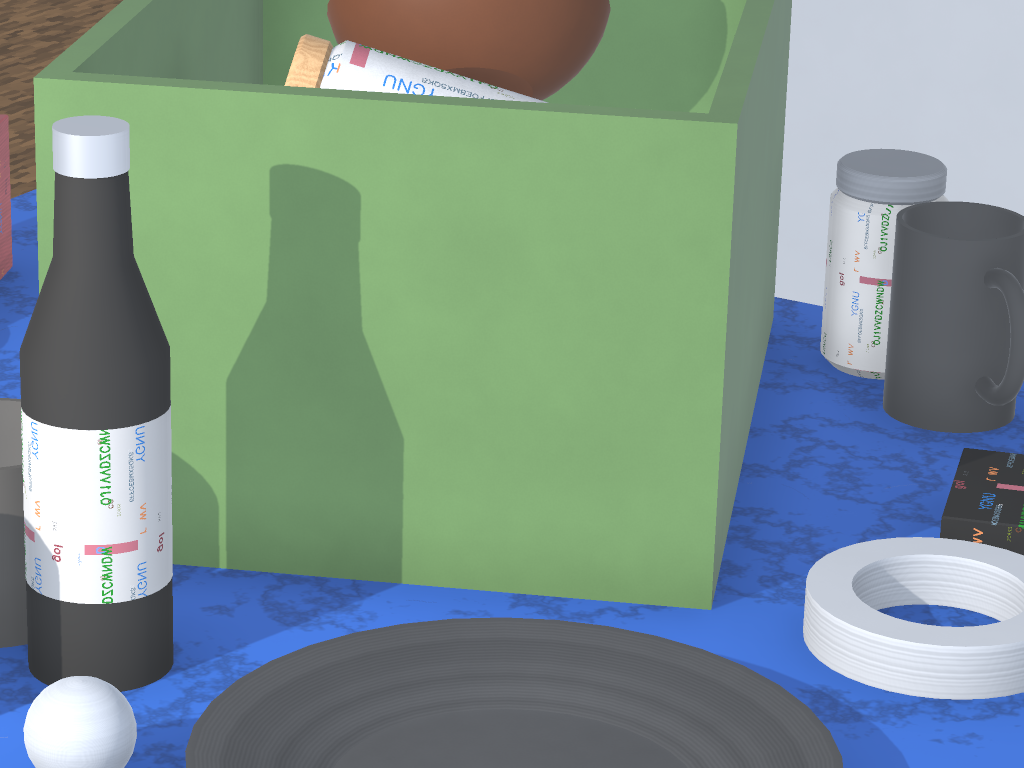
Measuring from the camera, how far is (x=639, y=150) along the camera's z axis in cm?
130.9

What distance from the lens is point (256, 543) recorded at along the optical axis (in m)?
1.396

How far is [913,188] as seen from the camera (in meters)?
1.620

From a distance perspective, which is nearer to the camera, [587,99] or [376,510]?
[376,510]

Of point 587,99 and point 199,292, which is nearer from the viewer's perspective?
point 199,292

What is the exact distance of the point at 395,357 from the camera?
1.356 metres

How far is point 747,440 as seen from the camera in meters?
1.569

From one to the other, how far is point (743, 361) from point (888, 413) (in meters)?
0.156

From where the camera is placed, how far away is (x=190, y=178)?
1342 millimetres

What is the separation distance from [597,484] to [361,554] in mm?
112

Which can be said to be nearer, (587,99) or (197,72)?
(197,72)

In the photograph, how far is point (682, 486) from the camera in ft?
4.452

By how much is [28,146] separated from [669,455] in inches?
143.07

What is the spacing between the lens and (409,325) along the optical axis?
1350 millimetres

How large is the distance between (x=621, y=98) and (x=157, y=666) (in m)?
0.534

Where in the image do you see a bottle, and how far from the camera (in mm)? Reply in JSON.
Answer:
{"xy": [96, 433], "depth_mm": 1241}

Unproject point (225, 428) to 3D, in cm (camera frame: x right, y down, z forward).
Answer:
(-12.6, 2.0, 137.9)

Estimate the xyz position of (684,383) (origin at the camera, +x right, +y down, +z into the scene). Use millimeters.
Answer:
(74, 0, 1341)
